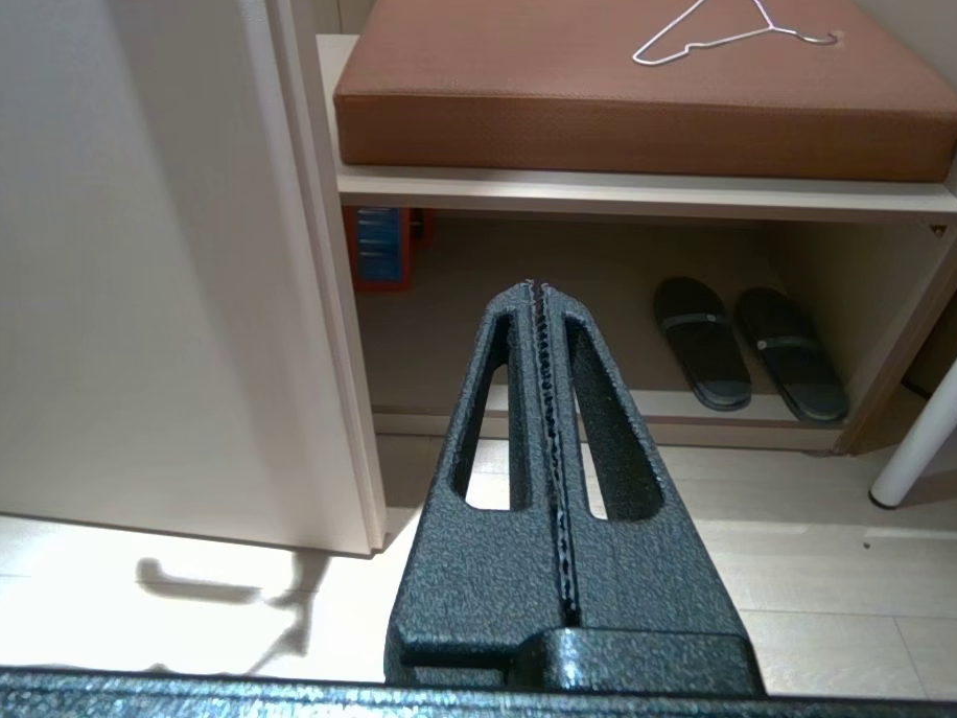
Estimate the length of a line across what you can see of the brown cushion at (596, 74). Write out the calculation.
Physical span ≈ 67.9 cm
Endpoints: (345, 66), (949, 86)
Apparent span = √((949 - 345)² + (86 - 66)²) = 604 px
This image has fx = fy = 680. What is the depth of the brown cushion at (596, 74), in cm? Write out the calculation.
Distance = focal length · physical span / apparent span = 680 · 67.9 / 604 = 76.4 cm
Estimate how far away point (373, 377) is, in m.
1.047
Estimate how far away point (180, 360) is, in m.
0.678
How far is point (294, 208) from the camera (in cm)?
53.8
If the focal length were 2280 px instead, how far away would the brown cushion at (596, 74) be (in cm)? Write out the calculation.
Distance = focal length · physical span / apparent span = 2280 · 67.9 / 604 = 256.3 cm
